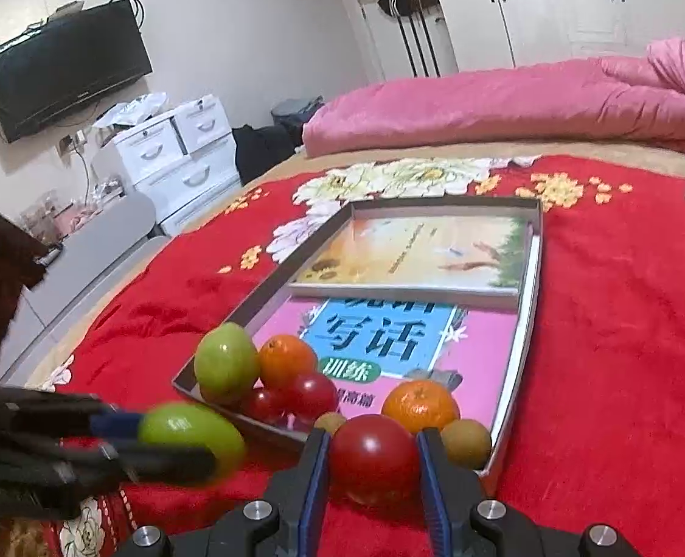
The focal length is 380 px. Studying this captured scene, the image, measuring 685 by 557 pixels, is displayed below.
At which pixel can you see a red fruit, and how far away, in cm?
(374, 458), 9.7 cm

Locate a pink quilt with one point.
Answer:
(594, 98)

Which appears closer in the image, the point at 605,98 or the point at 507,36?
the point at 605,98

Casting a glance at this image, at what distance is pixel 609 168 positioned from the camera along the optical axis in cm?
38.2

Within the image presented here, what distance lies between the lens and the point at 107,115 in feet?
4.15

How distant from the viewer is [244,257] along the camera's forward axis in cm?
45.8

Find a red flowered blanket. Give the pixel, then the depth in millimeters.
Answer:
(654, 378), 157 millimeters

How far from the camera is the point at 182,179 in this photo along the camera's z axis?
1.45 m

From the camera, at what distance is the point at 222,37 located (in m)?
1.92

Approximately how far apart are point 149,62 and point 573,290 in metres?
1.96

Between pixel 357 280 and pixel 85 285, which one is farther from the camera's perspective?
pixel 85 285

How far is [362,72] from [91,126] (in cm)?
253.5

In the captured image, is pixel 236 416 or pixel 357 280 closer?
pixel 236 416

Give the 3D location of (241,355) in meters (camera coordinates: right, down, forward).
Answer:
(-0.059, 0.043, 0.208)

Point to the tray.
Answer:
(529, 294)

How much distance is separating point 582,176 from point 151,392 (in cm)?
52.8

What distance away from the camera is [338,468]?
0.333 ft

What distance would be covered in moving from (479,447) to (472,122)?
0.68 metres

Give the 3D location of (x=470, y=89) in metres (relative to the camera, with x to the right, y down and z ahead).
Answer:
(0.269, -0.433, 0.725)

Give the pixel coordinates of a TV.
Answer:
[66,75]

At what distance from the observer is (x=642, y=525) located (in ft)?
0.32

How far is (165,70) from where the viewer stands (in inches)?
65.04
